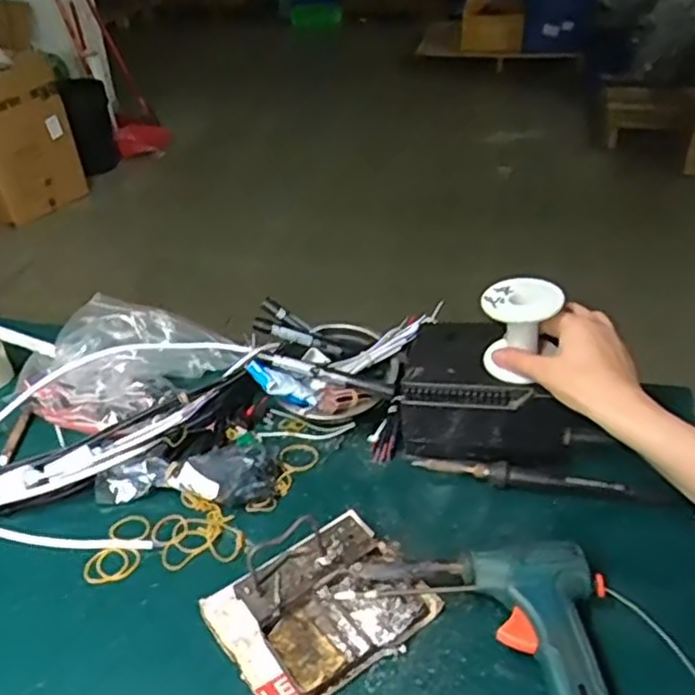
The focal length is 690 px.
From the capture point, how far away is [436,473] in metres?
0.620

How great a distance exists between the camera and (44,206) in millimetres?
2593

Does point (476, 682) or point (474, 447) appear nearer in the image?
point (476, 682)

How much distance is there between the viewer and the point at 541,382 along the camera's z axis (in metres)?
0.551

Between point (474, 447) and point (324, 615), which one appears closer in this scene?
point (324, 615)

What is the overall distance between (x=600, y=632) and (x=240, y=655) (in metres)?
0.257

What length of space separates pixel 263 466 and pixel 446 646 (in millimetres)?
220

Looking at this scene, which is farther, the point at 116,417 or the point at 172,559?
the point at 116,417

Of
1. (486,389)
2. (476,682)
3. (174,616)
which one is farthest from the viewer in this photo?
(486,389)

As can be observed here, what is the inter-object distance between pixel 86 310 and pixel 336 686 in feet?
1.726

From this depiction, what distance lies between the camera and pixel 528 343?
594 millimetres

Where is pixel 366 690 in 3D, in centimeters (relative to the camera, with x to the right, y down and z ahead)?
(1.3, 23.6, 47.4)

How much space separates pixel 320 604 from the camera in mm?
515

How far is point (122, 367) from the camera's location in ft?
2.263

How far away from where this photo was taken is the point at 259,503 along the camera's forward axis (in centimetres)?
60.6

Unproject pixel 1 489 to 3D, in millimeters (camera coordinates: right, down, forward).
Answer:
(-309, 126, 613)

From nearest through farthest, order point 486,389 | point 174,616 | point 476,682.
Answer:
point 476,682 → point 174,616 → point 486,389

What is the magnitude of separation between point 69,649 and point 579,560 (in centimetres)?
38.2

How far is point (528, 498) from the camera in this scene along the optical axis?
0.590m

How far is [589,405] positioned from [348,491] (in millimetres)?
224

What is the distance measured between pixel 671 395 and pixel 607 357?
189 mm

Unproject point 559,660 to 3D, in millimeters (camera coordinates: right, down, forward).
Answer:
(139, 205, 450)

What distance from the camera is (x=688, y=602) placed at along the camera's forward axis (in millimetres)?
500
